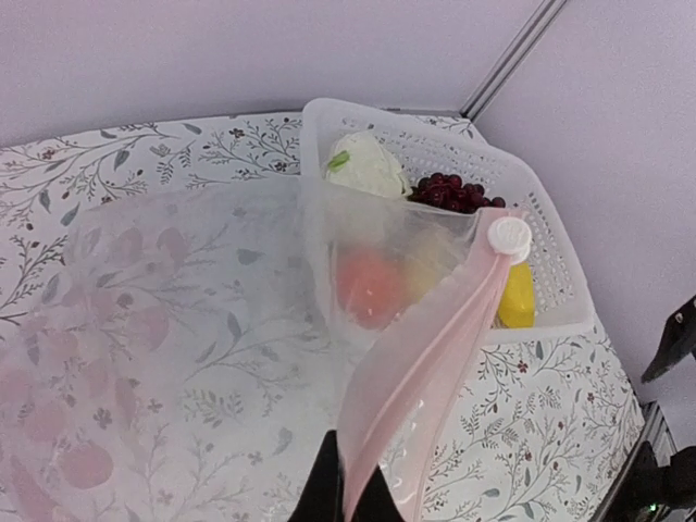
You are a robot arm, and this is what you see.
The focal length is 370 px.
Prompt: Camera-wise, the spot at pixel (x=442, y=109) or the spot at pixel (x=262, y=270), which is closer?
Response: The spot at pixel (x=262, y=270) is in front.

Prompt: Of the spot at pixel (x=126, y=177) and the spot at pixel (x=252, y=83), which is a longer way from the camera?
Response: Farther: the spot at pixel (x=252, y=83)

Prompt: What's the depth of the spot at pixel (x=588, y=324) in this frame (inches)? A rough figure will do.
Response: Somewhere near 14 inches.

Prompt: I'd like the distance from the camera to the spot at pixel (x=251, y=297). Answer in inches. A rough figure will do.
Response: The depth is 13 inches.

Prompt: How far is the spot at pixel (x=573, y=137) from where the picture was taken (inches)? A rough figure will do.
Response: Maybe 23 inches.

